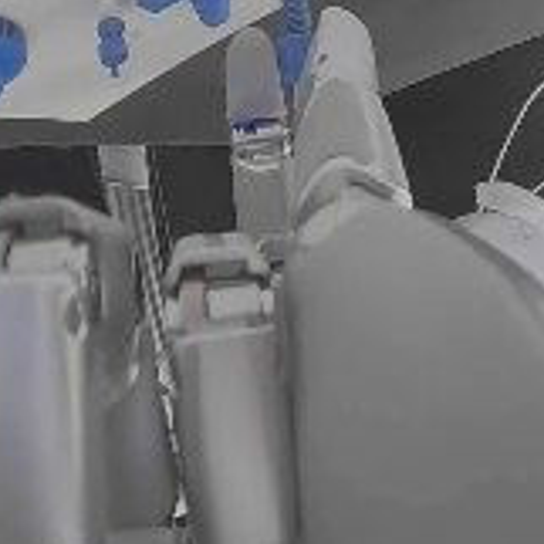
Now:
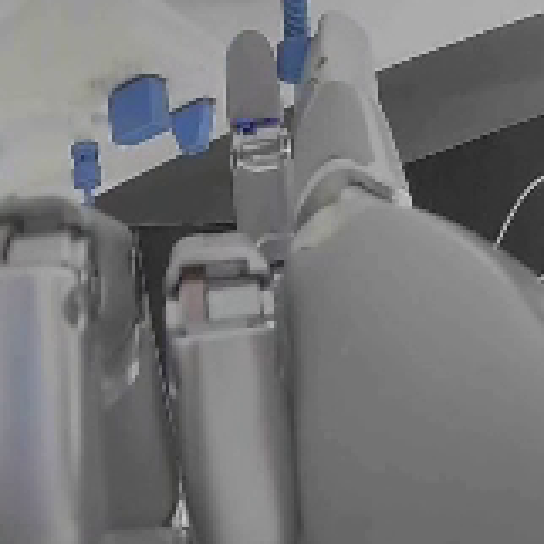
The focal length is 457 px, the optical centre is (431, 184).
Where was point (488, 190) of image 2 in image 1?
[503, 108]
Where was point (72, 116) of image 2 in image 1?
out of view
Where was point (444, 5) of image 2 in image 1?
out of view
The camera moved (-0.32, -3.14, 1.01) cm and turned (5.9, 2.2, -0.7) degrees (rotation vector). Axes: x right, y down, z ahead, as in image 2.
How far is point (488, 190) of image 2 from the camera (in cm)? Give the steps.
Match in image 1: (503, 108)
Lens distortion: too large to triangulate
Depth by eye ≈ 77.4 cm
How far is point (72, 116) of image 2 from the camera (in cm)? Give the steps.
Match in image 1: out of view, so can't triangulate
Depth by eye ≈ 15.9 cm
